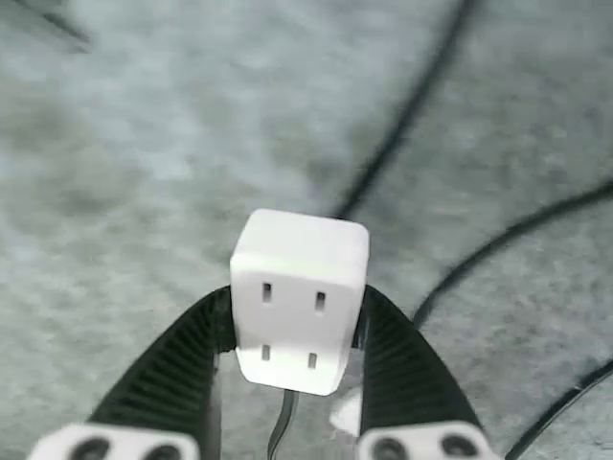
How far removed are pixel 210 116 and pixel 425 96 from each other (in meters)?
0.067

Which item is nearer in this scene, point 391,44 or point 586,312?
point 391,44

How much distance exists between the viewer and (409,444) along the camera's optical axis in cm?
7.4

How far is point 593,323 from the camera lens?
173 mm

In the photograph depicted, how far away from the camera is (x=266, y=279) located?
110mm

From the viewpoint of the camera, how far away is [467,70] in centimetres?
12.8

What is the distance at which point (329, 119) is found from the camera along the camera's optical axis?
136mm

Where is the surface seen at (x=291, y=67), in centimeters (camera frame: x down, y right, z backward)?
(-4.9, -0.7, -12.9)

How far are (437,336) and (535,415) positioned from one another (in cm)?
7.0

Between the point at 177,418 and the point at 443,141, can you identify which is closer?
the point at 177,418

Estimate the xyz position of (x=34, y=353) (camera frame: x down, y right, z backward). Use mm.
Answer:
(55, -127, -195)

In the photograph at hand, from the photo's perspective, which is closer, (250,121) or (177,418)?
(177,418)

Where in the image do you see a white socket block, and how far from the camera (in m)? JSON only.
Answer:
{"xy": [300, 298], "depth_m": 0.112}

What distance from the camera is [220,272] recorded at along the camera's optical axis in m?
0.168

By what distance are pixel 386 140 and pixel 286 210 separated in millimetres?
42

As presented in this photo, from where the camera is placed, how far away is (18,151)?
0.146 meters

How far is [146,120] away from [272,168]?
0.140 feet

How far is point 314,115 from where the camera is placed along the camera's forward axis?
13.6 centimetres
